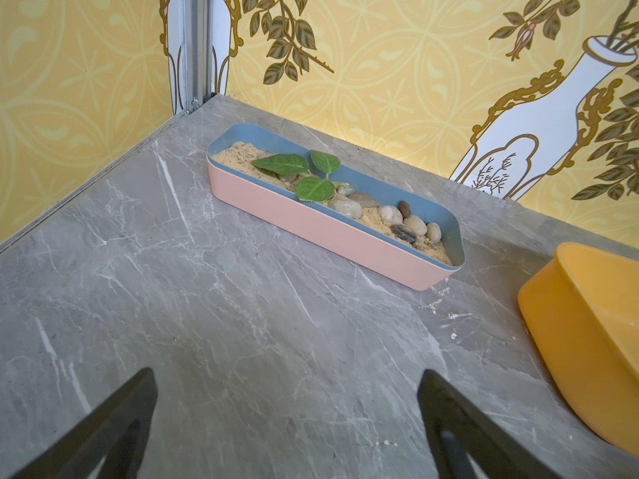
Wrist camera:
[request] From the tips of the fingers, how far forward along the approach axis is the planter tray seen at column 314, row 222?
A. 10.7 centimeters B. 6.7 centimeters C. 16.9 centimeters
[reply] C
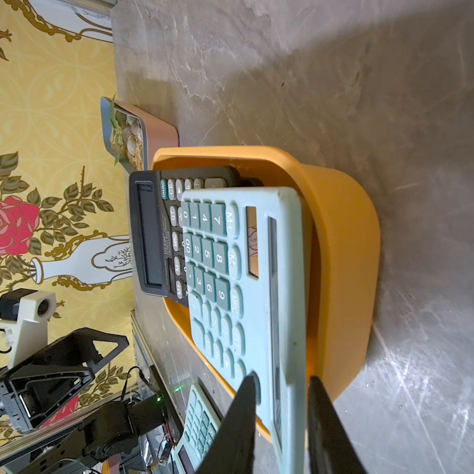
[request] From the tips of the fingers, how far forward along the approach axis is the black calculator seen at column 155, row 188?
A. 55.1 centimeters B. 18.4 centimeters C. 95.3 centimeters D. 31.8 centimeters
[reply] B
